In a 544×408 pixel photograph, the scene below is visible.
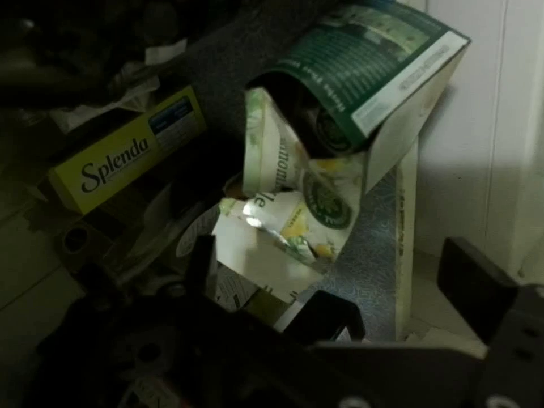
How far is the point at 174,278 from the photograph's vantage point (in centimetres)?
35.7

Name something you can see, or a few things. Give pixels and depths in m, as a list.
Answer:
- box (392, 68): 0.180 m
- yellow Splenda carton (128, 151): 0.352 m

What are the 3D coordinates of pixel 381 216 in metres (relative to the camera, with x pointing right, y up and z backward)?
(0.086, -0.010, -0.334)

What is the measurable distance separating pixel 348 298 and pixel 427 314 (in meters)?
0.105

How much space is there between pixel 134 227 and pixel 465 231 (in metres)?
0.314

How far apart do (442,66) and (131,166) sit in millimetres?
261

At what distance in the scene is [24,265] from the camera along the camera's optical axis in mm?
419

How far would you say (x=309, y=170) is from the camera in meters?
0.178

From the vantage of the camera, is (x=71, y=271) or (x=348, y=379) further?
(x=71, y=271)

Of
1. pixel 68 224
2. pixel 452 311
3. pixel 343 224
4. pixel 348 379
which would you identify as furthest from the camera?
pixel 452 311

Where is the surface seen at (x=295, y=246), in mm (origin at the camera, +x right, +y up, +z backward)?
(12, -22, -212)

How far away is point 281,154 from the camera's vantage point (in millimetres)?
188

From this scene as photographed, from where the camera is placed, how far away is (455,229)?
16.54 inches

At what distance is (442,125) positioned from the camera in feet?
1.191

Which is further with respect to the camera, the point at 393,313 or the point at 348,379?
the point at 393,313

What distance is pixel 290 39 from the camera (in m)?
0.288

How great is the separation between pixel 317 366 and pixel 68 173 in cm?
29.9

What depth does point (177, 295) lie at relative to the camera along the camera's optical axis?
111 mm
